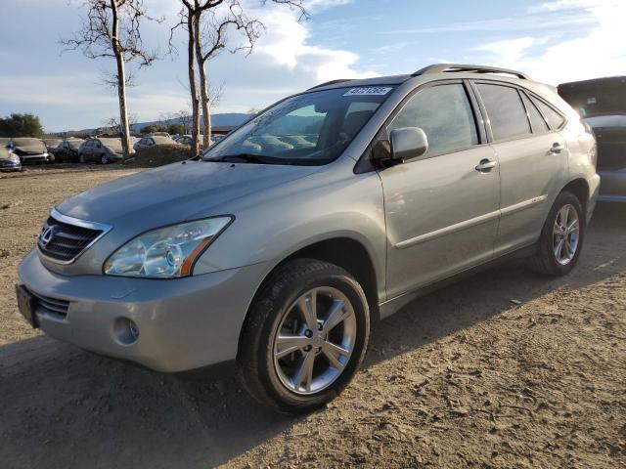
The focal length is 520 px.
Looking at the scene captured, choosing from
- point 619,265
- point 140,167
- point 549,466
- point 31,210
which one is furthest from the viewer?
point 140,167

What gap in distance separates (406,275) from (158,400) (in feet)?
5.23

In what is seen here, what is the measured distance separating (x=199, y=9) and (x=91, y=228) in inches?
814

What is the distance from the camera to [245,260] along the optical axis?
92.4 inches

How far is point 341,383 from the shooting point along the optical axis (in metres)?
2.79

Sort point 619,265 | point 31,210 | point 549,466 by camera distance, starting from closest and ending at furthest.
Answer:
1. point 549,466
2. point 619,265
3. point 31,210

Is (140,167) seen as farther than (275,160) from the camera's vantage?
Yes

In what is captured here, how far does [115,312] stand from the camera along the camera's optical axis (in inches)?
88.2

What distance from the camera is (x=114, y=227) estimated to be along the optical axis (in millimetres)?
2465

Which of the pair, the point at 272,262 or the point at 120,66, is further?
the point at 120,66

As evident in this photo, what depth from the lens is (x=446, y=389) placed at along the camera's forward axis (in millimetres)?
2855

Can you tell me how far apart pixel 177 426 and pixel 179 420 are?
52 mm

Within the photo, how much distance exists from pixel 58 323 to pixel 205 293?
78 cm

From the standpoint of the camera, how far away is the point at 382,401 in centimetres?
277

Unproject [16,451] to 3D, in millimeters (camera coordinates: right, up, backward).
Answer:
(-1406, -1031, -2465)

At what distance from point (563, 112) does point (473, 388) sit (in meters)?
2.95

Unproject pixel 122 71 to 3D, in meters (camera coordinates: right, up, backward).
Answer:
(-8.59, 7.35, -23.48)

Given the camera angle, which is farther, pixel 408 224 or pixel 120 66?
pixel 120 66

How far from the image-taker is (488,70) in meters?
4.14

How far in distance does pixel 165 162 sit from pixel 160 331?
21087 mm

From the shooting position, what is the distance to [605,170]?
6211 millimetres

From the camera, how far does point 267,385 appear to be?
2463 millimetres

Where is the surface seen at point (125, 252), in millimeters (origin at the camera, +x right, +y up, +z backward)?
(-851, -82, -2365)
